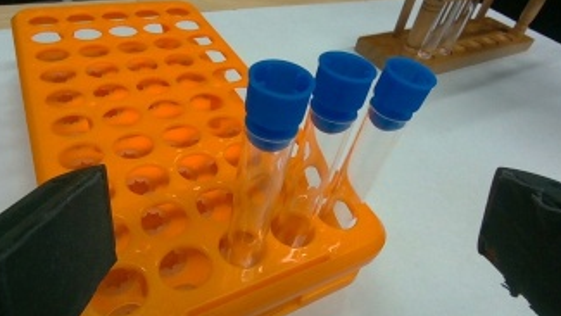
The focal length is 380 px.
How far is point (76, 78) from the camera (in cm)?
20.2
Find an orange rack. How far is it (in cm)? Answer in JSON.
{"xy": [132, 71], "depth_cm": 21.4}
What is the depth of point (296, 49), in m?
0.370
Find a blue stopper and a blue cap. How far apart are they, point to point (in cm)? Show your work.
Blue stopper: at (406, 82), depth ≈ 11.1 cm
Blue cap: at (280, 82), depth ≈ 9.3 cm
Gap across the image ≈ 3.9 cm
Depth gap = 11.1 - 9.3 = 1.8 cm
Total distance = sqrt(gap across the image^2 + depth gap^2) = sqrt(3.9^2 + 1.8^2) = 4.3 cm
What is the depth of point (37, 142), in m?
0.165
